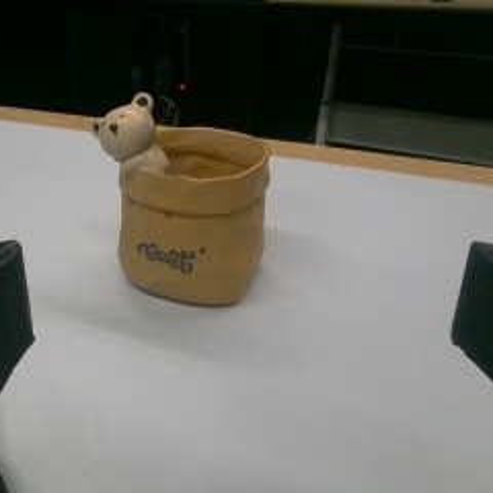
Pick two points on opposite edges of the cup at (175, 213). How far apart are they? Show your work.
Actual size ≈ 9.8 cm
Edge pixels: (168, 298), (183, 128)
Size in pixels = √((183 - 168)² + (298 - 128)²) = 171 px
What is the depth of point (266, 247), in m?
0.292
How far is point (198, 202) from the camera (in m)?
0.207
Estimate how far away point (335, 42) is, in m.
1.465
